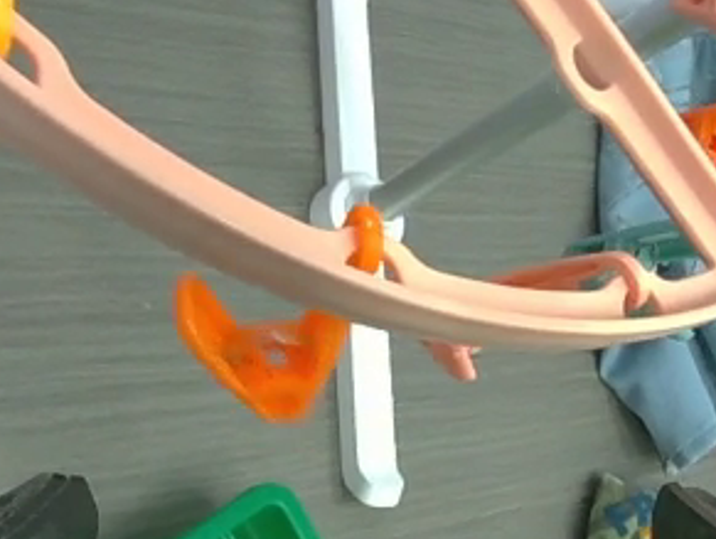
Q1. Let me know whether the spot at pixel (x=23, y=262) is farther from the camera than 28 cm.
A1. Yes.

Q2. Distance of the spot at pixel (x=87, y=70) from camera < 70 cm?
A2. Yes.

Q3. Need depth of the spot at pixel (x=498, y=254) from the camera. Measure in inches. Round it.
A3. About 29 in.

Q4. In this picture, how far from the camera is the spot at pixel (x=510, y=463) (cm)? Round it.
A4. It's about 67 cm away.

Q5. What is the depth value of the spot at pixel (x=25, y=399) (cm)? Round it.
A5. That's 50 cm.

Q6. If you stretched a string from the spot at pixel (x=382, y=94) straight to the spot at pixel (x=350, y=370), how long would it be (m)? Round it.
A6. They're about 0.22 m apart.

